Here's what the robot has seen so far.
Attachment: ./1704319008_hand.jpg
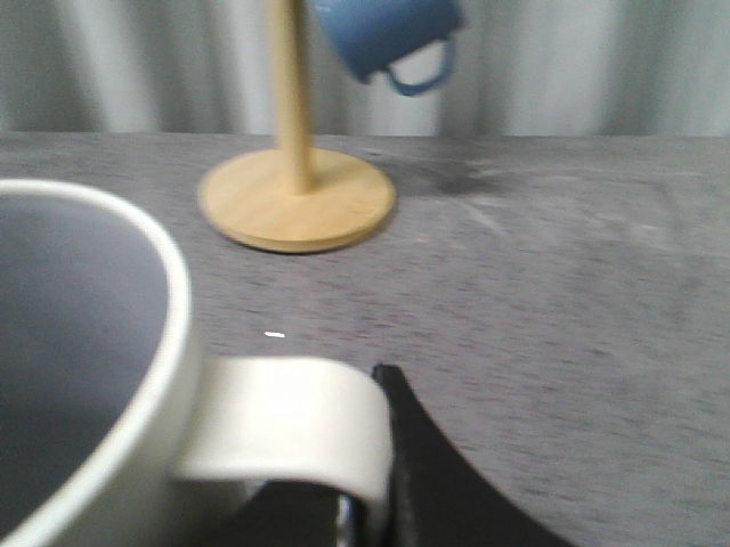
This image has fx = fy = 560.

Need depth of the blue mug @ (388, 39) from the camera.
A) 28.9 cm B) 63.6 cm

A

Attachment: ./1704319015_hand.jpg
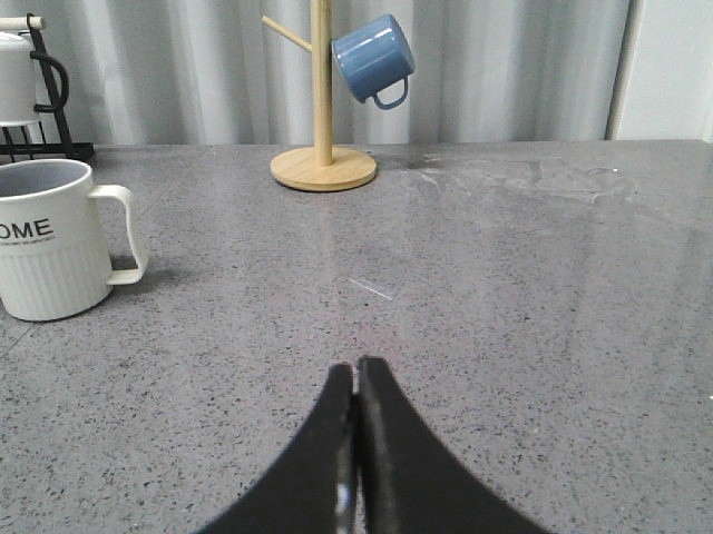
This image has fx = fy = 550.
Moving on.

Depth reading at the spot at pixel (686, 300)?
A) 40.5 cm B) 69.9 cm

A

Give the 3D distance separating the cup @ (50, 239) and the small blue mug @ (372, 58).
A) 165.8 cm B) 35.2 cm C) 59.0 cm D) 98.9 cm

B

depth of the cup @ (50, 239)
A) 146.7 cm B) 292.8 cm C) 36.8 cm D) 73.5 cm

C

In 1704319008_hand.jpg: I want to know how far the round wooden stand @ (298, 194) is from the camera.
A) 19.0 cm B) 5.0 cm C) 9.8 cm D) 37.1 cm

D

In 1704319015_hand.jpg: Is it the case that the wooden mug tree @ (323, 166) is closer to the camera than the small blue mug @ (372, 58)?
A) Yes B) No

B

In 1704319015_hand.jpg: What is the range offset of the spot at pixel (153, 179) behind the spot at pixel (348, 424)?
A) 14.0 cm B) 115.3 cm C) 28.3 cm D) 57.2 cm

D

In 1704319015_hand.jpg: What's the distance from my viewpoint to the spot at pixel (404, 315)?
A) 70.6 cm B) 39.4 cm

B

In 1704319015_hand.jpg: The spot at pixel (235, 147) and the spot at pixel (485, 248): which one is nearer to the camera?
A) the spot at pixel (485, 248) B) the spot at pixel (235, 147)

A

